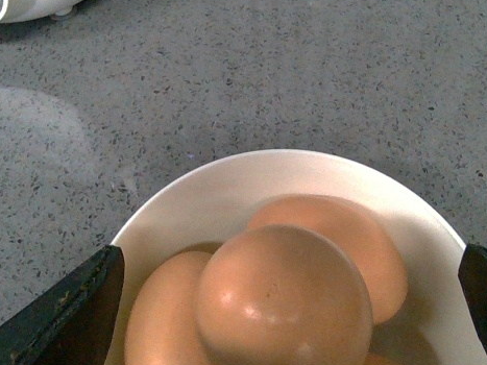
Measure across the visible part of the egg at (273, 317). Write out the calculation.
Physical size ~ 3.8 cm
Opposite edges: (196, 317), (370, 317)
Apparent size = 370 - 196 = 174 px
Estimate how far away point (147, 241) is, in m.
0.134
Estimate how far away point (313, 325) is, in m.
0.081
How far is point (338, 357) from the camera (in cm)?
8.4
